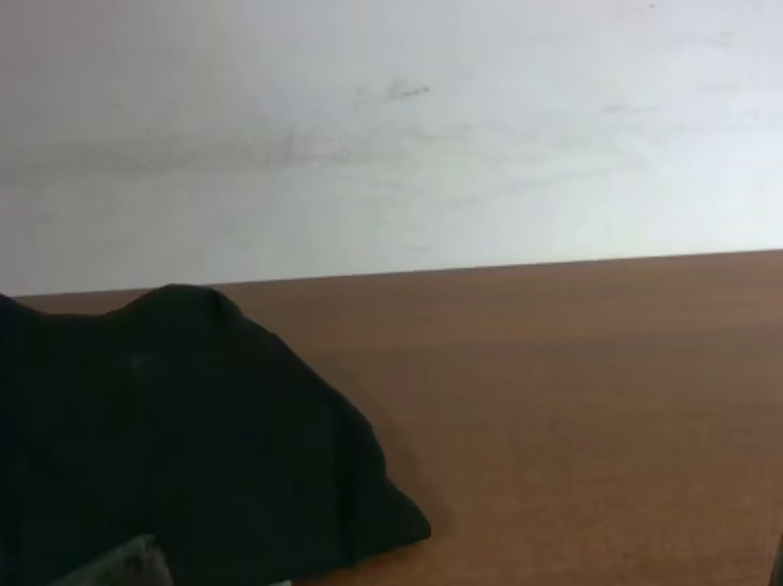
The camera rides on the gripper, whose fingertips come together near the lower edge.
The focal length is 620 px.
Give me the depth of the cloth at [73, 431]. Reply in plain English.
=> The range from the camera to the cloth at [73, 431] is 283 mm.
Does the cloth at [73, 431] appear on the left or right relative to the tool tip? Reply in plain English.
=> Relative to my fingers, the cloth at [73, 431] is on my left.
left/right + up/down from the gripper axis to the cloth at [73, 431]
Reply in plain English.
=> The sideways and vertical offset from the gripper's axis to the cloth at [73, 431] is 185 mm left and 88 mm down.
